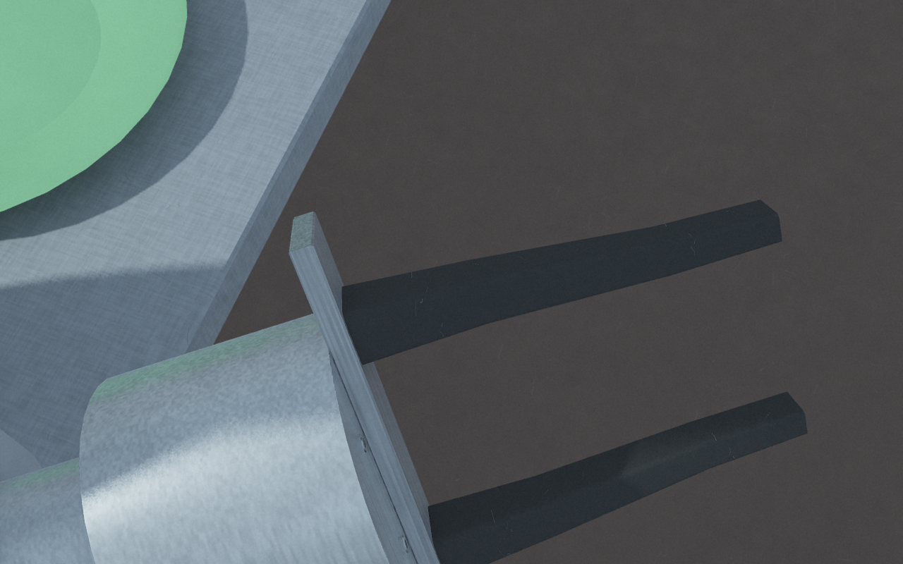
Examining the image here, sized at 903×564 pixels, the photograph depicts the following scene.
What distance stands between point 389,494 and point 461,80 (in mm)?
1457

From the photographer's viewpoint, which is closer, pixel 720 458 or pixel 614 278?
pixel 614 278

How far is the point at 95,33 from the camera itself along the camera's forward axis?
1.581 ft

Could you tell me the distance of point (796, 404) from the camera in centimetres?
25.2

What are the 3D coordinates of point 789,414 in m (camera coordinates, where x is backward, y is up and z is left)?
(-0.249, -0.037, -0.095)

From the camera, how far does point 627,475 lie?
0.250 meters

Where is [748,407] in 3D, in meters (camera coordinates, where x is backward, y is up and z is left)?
(-0.257, -0.036, -0.085)

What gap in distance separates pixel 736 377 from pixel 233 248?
3.651ft

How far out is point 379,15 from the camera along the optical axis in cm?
52.4

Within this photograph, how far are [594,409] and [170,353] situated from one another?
1027mm

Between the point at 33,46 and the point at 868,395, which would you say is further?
the point at 868,395

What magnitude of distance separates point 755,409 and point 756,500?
1141mm

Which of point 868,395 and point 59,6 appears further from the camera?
point 868,395

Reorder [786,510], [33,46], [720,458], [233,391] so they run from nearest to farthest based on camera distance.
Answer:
[233,391] → [720,458] → [33,46] → [786,510]

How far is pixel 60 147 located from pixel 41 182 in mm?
27

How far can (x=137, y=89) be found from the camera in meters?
0.449

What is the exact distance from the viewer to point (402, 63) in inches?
64.81

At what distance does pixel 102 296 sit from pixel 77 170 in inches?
2.41

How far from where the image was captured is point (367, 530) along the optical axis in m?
0.205

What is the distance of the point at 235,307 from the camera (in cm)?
142.7

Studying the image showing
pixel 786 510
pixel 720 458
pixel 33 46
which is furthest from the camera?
pixel 786 510

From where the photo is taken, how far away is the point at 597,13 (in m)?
1.705

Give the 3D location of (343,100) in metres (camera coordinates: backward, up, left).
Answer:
(-1.608, 0.328, 0.194)
